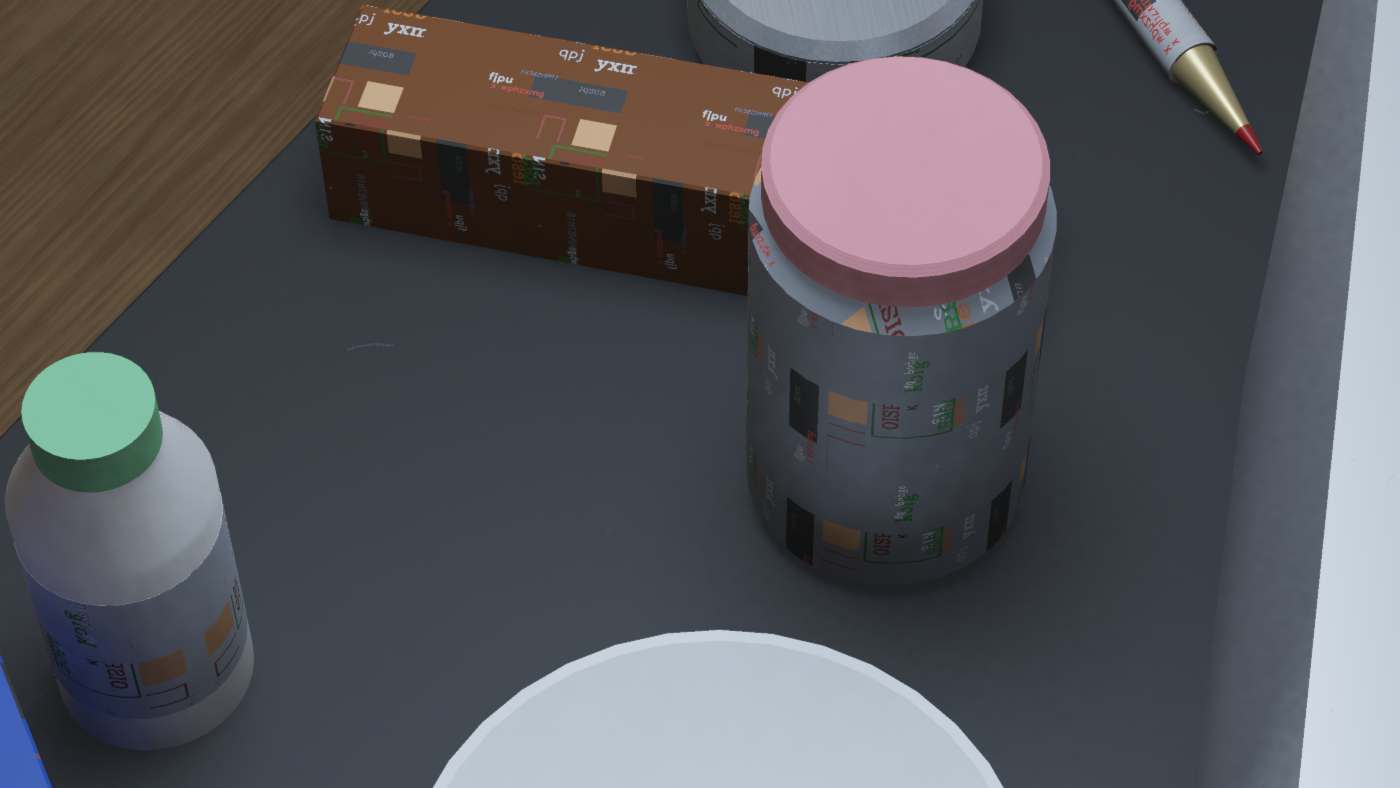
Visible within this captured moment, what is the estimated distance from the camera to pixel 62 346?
175.1 cm

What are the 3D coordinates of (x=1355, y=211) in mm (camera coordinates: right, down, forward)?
(109, -30, 555)

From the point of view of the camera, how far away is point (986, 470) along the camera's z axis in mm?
824

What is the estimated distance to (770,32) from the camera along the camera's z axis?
925 mm

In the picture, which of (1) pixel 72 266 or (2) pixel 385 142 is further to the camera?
(1) pixel 72 266

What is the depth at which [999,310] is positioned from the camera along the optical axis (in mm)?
771

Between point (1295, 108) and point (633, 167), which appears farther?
point (1295, 108)

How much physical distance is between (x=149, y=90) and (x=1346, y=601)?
1.422m

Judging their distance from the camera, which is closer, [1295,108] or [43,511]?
[43,511]

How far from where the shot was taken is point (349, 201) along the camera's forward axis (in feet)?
3.023

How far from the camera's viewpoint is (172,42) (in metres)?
1.877

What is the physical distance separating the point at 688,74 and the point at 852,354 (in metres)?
0.155

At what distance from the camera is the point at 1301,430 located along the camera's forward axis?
2.006 feet

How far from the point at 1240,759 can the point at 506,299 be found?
1.067 ft

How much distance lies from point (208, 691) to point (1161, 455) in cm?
25.6

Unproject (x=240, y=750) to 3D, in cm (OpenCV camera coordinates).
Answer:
(-11.4, 8.8, 83.0)

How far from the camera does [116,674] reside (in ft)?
2.631
